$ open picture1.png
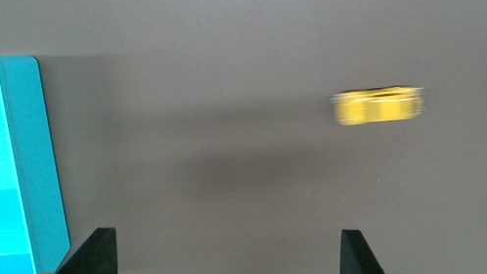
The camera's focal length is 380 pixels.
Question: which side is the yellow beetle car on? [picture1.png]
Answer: right

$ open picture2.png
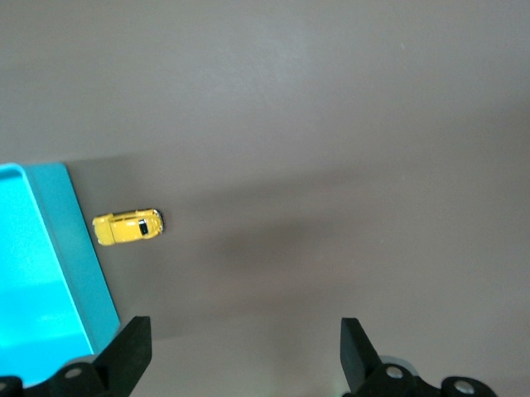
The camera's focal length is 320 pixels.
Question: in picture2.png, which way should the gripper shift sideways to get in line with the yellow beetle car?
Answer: left

